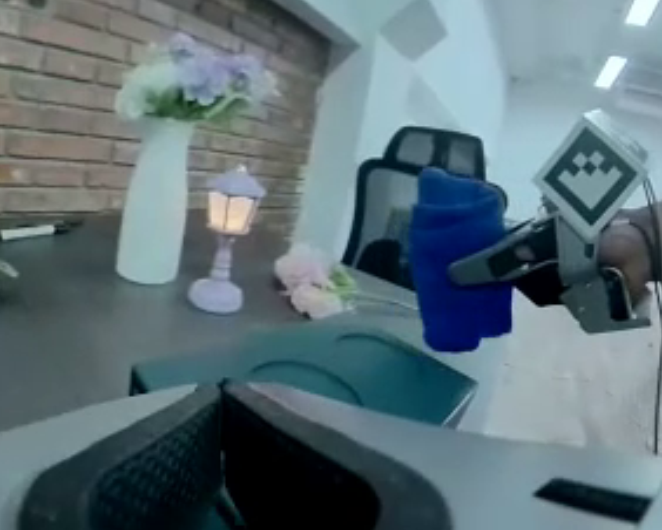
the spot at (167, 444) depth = 76 millimetres
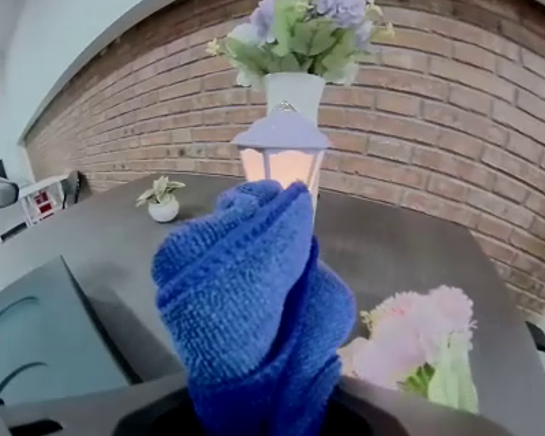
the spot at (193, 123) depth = 743 millimetres
